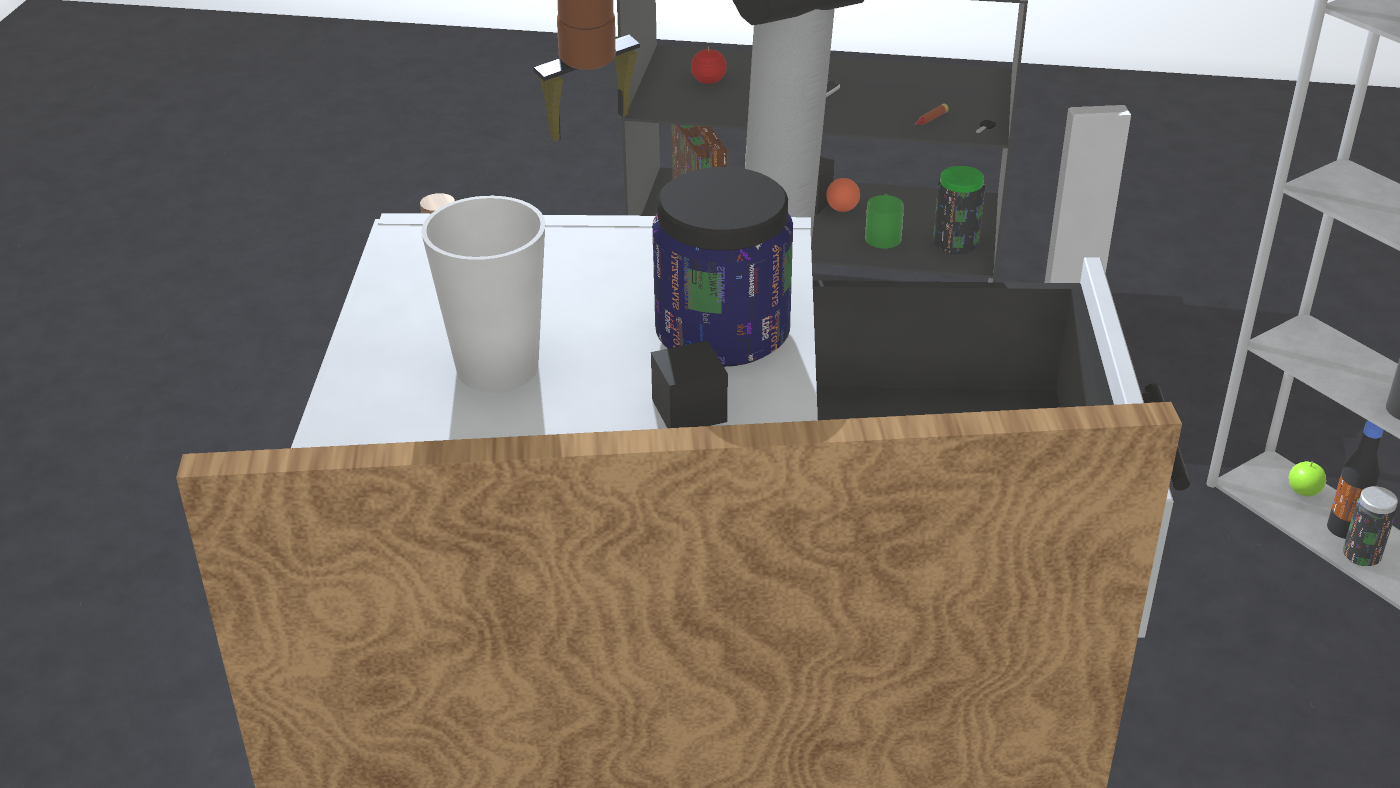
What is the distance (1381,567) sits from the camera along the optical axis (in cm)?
287.5

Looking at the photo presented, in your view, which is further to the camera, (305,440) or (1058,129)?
(1058,129)

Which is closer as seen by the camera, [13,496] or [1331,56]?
[13,496]

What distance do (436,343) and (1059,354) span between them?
0.464m

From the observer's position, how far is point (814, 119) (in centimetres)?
145.6

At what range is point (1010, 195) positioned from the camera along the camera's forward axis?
3.923 metres

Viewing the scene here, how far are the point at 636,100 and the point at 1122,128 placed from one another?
0.887m

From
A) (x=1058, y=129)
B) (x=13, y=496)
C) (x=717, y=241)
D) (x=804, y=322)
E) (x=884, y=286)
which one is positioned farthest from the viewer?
(x=1058, y=129)

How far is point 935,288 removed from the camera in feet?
3.964

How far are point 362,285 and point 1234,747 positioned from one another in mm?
1873

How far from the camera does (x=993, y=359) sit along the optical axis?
1244mm

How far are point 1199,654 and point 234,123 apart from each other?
2754 millimetres

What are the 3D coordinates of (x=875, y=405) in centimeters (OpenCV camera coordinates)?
(13.1, 0.9, 124.5)

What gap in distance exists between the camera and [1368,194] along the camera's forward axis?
2671mm

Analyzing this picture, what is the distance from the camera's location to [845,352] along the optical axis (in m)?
1.245

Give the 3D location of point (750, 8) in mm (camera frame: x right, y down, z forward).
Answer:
(42, -319, 1378)

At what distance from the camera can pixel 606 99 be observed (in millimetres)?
4339
